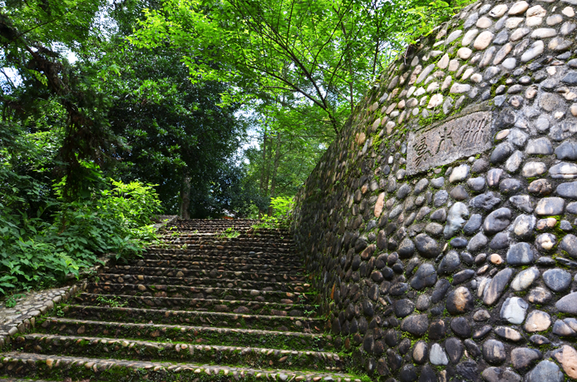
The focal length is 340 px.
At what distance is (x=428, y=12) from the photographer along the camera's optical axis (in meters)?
3.65

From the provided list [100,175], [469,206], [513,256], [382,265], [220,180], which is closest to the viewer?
[513,256]

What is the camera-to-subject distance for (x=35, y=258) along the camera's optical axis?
4133mm

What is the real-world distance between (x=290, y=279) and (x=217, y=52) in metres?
3.78

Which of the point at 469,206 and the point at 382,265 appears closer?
the point at 469,206

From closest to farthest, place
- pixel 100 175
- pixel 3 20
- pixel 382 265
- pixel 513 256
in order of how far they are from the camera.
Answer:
1. pixel 513 256
2. pixel 382 265
3. pixel 3 20
4. pixel 100 175

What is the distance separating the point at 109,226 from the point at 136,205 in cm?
182

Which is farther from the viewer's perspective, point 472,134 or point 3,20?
point 3,20

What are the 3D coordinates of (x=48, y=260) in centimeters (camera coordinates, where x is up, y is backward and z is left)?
(-87, -421, 299)

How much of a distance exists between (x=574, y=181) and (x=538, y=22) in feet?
3.53

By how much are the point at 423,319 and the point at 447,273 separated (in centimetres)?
34

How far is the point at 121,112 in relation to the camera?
10.1 metres

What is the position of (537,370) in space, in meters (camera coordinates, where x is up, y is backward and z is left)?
(-0.82, -1.54, -1.13)

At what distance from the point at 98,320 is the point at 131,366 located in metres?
1.18

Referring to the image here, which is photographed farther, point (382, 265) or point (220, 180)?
point (220, 180)

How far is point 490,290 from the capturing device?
1.82 metres

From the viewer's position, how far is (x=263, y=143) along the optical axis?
630 inches

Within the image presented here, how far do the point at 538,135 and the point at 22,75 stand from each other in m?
5.05

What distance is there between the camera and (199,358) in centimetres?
305

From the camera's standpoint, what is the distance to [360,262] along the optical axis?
3053 millimetres

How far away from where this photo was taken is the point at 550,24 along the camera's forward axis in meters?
2.05

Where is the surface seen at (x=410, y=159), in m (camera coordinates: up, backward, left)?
(0.26, -2.74, -0.99)

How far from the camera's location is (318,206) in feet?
17.3
